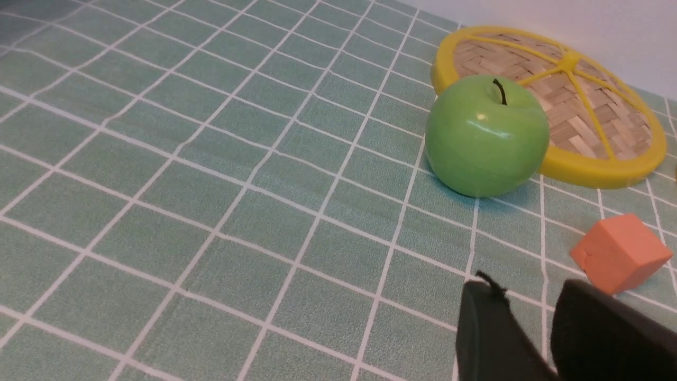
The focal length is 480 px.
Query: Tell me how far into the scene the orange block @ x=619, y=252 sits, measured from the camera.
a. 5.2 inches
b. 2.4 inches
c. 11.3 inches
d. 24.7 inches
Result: c
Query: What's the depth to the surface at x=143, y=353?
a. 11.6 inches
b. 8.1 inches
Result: b
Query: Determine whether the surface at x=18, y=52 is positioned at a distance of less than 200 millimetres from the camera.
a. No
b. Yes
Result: a
